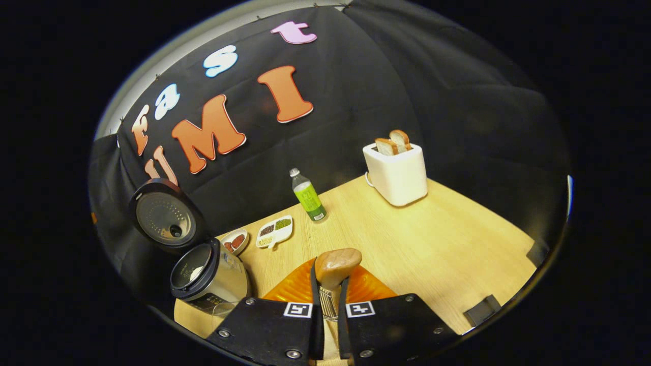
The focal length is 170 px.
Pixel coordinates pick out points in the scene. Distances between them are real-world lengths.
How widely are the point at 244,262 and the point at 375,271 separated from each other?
17.90 inches

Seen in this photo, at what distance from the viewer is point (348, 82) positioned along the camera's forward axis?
59.8 cm

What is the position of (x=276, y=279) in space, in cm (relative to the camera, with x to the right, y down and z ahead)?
(-13.3, 28.3, 35.6)

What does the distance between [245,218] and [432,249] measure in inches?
33.61

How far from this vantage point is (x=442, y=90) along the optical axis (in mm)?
438

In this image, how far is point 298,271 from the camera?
0.11 meters

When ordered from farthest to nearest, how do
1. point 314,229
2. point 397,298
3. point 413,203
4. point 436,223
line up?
point 314,229
point 413,203
point 436,223
point 397,298

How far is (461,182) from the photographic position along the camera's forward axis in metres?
0.59

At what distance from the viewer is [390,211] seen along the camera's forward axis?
44.7 cm

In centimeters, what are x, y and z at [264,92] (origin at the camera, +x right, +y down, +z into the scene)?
(-27.1, -47.2, 56.7)

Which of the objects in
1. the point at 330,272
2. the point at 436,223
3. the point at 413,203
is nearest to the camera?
the point at 330,272

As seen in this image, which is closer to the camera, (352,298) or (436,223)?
(352,298)

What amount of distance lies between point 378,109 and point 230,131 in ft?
2.31

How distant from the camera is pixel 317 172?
2.507 feet

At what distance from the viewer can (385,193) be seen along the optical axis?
0.47 meters

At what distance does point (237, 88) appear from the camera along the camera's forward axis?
0.53m

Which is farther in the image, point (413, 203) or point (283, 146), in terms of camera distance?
point (283, 146)

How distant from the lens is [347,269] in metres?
0.10

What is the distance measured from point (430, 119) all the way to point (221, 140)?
3.251ft

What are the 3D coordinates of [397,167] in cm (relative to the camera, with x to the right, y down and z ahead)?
(17.6, -5.4, 37.1)

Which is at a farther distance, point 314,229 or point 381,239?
point 314,229

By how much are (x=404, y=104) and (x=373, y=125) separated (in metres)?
0.24

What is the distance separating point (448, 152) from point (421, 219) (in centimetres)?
49.9
